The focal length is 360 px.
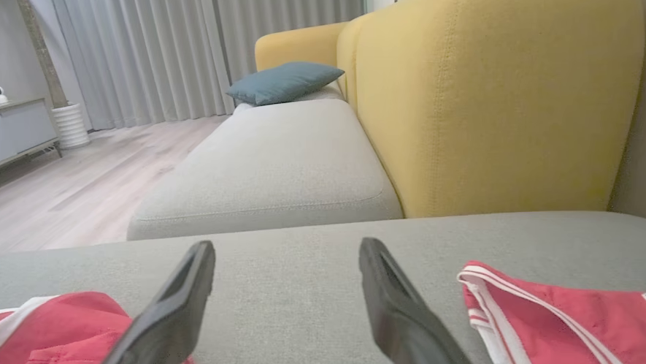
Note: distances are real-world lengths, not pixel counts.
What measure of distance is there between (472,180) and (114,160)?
2641 mm

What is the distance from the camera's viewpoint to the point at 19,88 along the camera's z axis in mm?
2781

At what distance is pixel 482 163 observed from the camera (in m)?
0.583

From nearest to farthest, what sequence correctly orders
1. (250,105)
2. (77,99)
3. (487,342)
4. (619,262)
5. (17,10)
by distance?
(487,342) → (619,262) → (250,105) → (17,10) → (77,99)

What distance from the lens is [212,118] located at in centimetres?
369.4

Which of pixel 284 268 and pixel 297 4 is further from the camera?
pixel 297 4

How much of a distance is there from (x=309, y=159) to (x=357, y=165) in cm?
10.9

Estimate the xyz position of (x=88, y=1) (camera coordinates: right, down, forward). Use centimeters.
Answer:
(-229.4, -178.4, 343.2)

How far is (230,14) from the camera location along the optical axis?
3572 millimetres

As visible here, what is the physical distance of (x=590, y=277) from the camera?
352 millimetres

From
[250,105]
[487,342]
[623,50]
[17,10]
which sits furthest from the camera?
[17,10]

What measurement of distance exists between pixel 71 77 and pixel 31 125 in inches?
50.37

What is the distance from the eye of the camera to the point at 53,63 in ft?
10.873

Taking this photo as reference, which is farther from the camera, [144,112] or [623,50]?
[144,112]

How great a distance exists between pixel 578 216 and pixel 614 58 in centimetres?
22.3

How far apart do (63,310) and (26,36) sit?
3840mm

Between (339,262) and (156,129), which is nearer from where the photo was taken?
(339,262)

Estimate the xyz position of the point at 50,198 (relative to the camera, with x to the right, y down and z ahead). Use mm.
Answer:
(-1562, 84, 1883)

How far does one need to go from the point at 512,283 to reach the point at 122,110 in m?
4.335

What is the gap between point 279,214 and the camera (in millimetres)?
667

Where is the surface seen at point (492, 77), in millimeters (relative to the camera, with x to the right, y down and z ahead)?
(233, -142, 542)

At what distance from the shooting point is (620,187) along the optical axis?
23.88 inches

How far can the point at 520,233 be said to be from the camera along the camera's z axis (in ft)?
1.461
